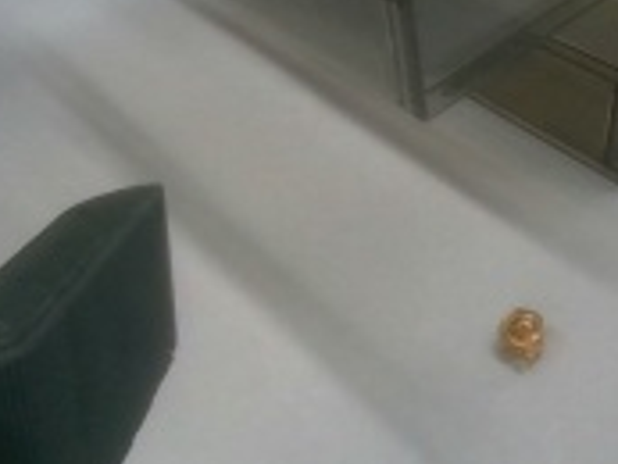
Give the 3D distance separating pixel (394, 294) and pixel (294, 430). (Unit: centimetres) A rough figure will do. Around 5 centimeters.
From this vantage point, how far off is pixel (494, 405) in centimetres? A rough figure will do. 18 centimeters or so.
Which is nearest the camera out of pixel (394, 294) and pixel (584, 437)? I'd say pixel (584, 437).
